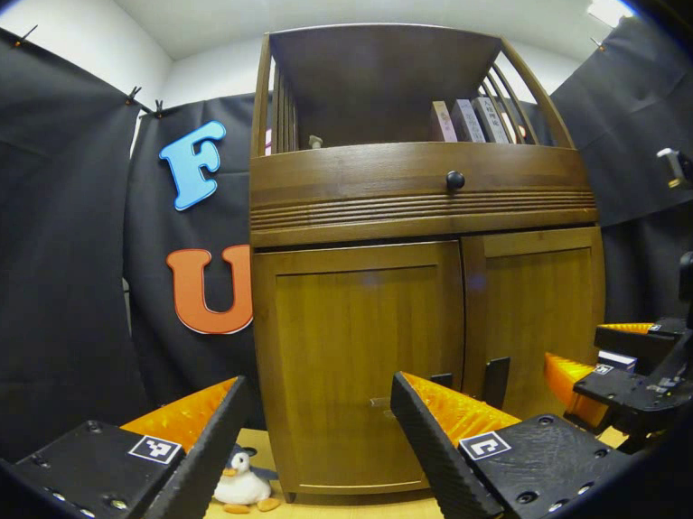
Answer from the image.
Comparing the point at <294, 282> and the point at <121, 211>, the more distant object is the point at <121, 211>.
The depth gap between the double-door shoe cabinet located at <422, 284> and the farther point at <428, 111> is 41.9 cm.
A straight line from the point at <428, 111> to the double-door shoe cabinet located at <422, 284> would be 71.1 cm long.
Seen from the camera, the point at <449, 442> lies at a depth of 7.5 cm.
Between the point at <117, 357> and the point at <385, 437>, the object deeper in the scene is the point at <117, 357>.
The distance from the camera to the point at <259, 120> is 38.5 cm.
